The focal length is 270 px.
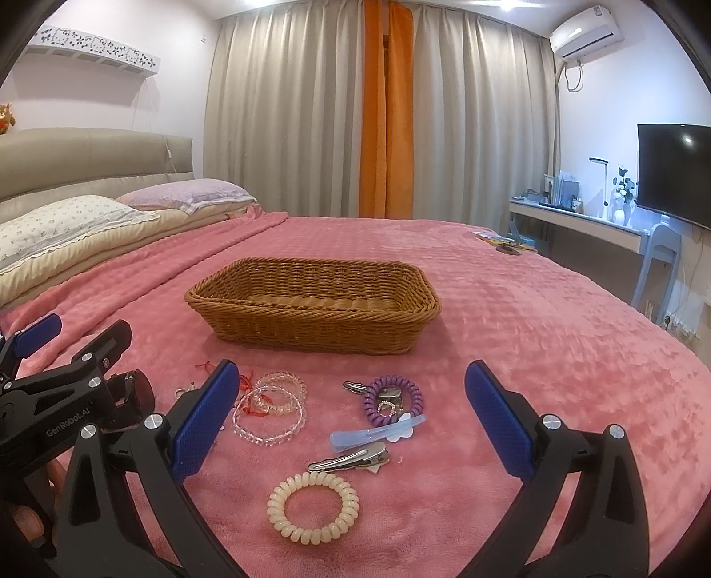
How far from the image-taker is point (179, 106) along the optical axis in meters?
1.425

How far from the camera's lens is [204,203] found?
3.179 feet

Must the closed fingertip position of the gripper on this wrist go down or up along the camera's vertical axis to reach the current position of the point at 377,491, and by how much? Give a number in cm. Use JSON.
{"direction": "down", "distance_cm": 9.2}

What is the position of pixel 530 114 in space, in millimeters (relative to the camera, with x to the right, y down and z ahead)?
(1537, -1522, 1654)

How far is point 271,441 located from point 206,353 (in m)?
0.153

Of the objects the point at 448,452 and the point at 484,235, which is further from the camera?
the point at 484,235

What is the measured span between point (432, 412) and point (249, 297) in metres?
0.319

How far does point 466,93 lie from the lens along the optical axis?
1698 mm

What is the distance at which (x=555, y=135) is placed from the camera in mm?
1661

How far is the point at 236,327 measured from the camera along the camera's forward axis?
282 mm

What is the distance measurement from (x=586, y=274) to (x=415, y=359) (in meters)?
2.042

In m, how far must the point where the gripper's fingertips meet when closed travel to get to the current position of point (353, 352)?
0.165

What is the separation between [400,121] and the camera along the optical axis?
180.1cm

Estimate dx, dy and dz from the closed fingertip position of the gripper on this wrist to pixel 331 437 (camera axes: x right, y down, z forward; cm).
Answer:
(-1.7, 7.1, 4.8)

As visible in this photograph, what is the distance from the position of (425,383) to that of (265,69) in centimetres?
251.3

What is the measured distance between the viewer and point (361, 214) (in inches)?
82.06

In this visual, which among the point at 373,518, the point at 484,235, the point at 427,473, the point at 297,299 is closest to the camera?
the point at 373,518

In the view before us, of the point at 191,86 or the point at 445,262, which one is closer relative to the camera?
the point at 445,262

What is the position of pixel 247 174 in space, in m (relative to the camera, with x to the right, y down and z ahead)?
(-0.888, -0.951, 2.018)

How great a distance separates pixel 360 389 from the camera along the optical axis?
237mm

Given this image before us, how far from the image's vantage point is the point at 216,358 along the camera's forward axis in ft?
0.886

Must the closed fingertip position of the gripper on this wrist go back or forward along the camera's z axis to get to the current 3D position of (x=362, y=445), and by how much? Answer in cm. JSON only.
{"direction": "forward", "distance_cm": 4.6}

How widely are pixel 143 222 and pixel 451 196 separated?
2.043 m

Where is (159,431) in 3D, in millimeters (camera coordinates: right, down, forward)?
(-52, 38, 51)

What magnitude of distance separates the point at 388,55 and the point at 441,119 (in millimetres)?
716

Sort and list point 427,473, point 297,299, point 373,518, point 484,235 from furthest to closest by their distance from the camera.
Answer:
point 484,235 → point 297,299 → point 427,473 → point 373,518

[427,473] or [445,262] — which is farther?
[445,262]
